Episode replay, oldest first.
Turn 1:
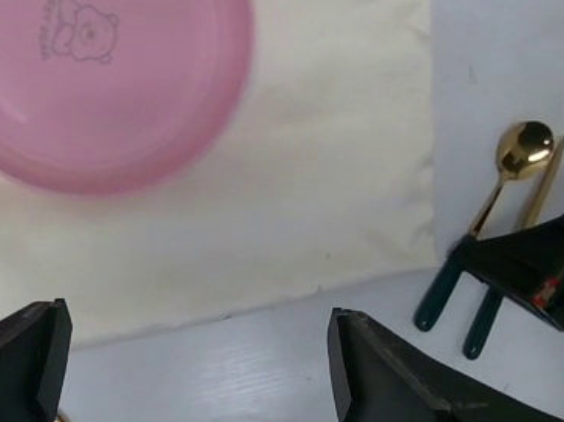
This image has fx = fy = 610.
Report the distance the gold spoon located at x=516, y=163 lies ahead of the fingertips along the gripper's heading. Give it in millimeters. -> 276 mm
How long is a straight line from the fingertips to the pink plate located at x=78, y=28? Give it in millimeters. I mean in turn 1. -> 268 mm
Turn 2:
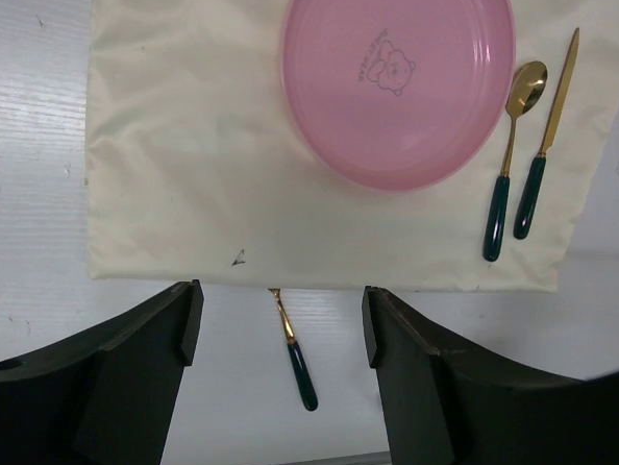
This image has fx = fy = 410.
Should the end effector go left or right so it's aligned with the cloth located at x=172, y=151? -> left
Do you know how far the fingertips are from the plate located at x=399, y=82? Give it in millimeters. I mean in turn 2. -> 259 mm
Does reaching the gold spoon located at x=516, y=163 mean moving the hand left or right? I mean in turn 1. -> right
